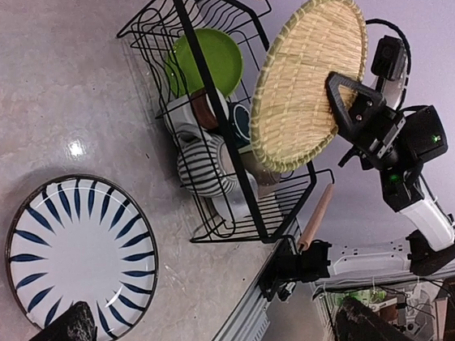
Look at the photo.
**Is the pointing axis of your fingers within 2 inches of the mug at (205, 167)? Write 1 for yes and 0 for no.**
0

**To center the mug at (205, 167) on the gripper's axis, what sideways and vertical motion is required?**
left by 0.3 inches; down by 3.4 inches

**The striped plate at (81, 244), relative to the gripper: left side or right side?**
left

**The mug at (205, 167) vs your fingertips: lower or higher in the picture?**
higher

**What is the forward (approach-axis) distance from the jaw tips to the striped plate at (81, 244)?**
7.1 inches

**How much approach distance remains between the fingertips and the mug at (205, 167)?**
12.8 inches

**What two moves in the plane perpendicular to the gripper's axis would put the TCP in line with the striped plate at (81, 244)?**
left by 6.0 inches; down by 4.8 inches

